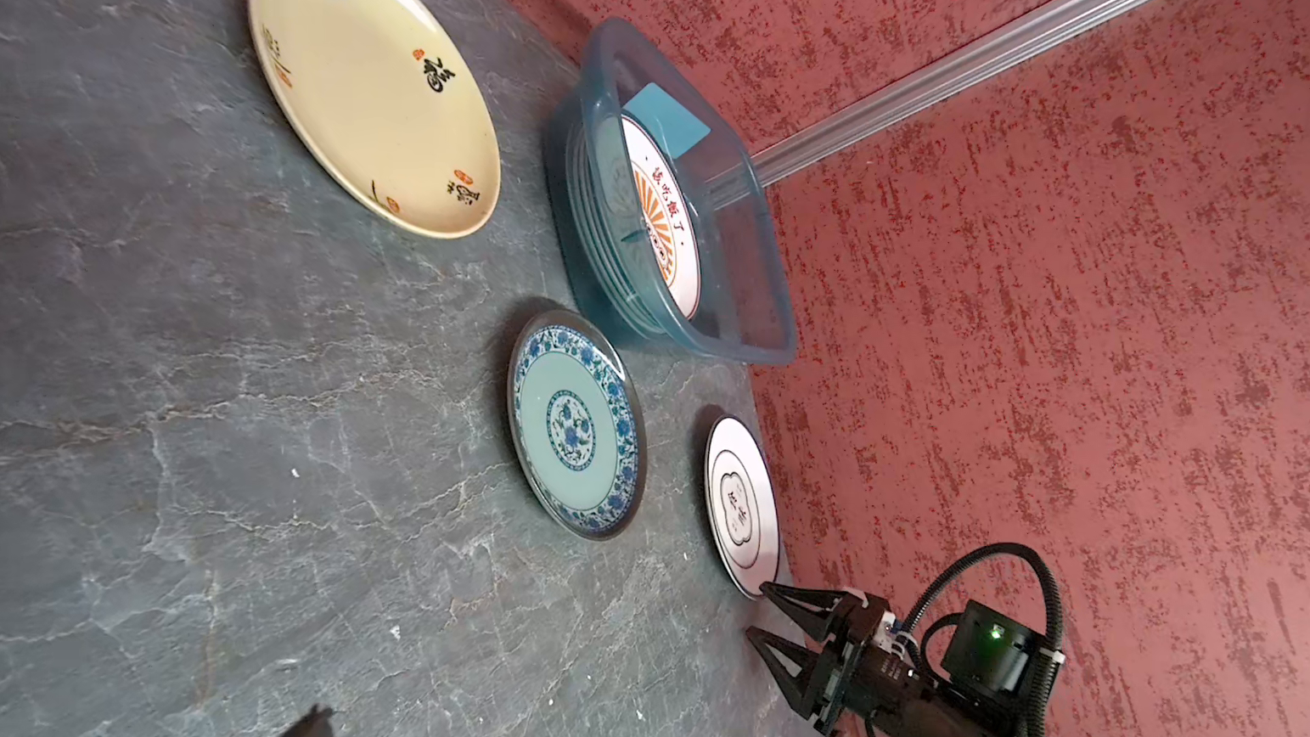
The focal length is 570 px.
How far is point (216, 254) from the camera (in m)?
0.233
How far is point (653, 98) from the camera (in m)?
0.520
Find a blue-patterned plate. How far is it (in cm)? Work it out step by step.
Position in the image: (570, 393)
Edge pixels: (559, 310), (594, 538)
Span in the image = √((594 − 559)² + (538 − 310)²) = 231 px
Physical span ≈ 15.1 cm
Depth = focal length × physical span ÷ span in the image = 570 × 15.1 ÷ 231 = 37.3 cm
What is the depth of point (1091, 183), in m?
0.638
